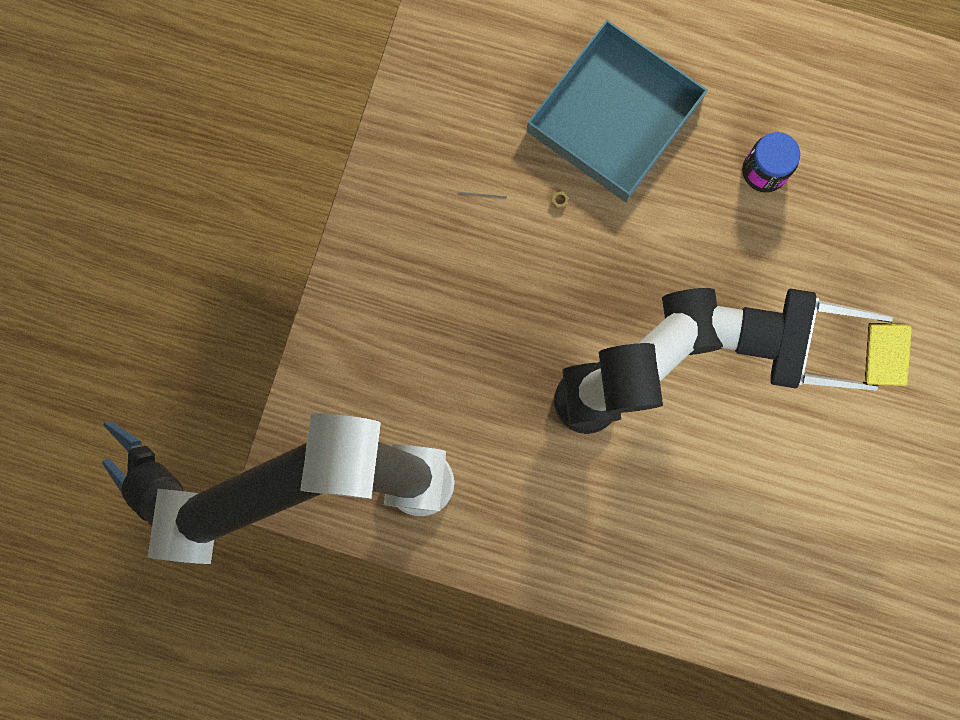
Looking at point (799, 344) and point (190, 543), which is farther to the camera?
point (799, 344)

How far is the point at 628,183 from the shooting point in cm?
204.1

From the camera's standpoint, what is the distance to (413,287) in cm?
202.0

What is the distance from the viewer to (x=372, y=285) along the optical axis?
79.57 inches

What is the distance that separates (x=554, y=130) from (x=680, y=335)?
0.482 metres

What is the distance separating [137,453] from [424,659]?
1.292m

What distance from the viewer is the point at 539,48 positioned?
81.84 inches

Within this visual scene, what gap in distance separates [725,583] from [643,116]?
0.788m

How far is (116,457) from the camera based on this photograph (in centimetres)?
284.0

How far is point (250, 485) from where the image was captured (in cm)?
146.3

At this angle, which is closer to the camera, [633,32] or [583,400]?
[583,400]

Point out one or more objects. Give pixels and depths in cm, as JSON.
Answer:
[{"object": "tray", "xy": [616, 110], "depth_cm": 205.9}]

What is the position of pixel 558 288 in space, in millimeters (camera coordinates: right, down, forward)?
(131, -119, 2019)

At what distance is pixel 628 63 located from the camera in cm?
207.1

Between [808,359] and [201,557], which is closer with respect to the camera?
[201,557]

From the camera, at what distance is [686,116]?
201.1cm

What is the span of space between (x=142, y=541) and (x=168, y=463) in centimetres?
18.8

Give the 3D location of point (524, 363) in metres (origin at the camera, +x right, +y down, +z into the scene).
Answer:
(0.073, 0.006, 2.001)
